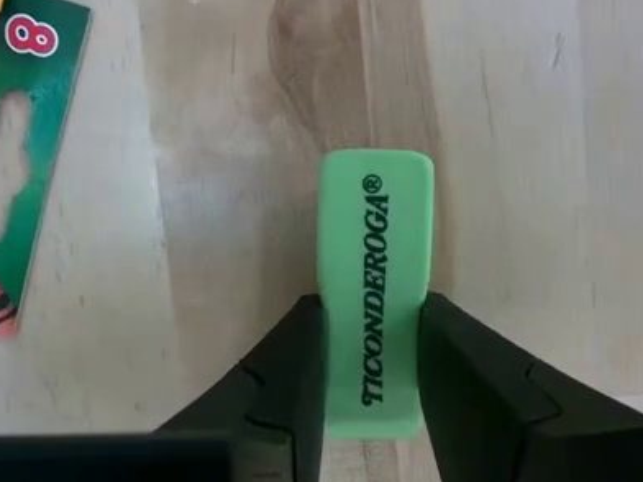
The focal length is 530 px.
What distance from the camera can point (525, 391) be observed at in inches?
2.69

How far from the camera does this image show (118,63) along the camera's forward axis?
0.350 ft

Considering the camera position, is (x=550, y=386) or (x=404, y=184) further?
(x=404, y=184)

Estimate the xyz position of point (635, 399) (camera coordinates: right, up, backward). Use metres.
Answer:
(0.068, -0.034, -0.115)

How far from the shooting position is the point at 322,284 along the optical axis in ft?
0.33

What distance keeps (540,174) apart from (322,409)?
0.07m

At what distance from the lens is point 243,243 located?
0.11 m

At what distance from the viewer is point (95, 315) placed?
0.11 metres

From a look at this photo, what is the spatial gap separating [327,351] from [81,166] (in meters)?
0.06

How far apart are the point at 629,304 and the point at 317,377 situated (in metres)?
0.07

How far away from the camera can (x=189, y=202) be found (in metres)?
0.11

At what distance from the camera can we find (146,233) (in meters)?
0.11

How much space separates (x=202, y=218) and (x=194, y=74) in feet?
0.10

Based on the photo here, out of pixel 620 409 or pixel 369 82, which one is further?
pixel 369 82

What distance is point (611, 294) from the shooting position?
112 millimetres

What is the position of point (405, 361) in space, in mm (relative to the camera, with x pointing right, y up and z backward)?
(16, -23, -102)

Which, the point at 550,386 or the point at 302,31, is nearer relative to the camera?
the point at 550,386

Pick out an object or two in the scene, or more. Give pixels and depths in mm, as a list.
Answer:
- green eraser [374,284]: 100 mm
